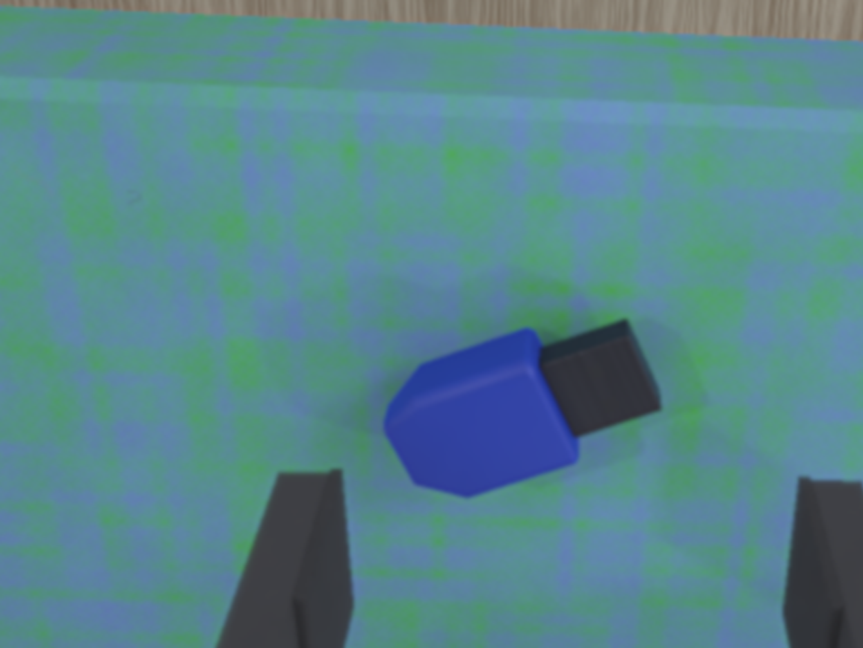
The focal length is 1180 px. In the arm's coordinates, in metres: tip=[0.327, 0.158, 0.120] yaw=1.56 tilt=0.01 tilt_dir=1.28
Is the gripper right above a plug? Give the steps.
Plug: at (516, 406)
Spot straight below the gripper: (570, 354)
Gap right in the picture ≈ -0.006 m
Gap up in the picture ≈ -0.006 m
Picture right, in the arm's axes = (cos(yaw), sin(yaw)) = (cos(1.56), sin(1.56)) = (0.011, 1.000)
Picture up, in the arm's axes = (-sin(yaw), cos(yaw)) = (-1.000, 0.011)
Move = gap right × picture right + gap up × picture up = -0.006 × (0.011, 1.000) + (-0.006) × (-1.000, 0.011) = (0.006, -0.006) m
Goal = tip + move = (0.327, 0.158) + (0.006, -0.006) = (0.333, 0.152) m
Length of the move = √(0.006² + (-0.006)²) = 0.008 m
Lined up (within 0.02 m)? 0.008 < 0.02, so yes
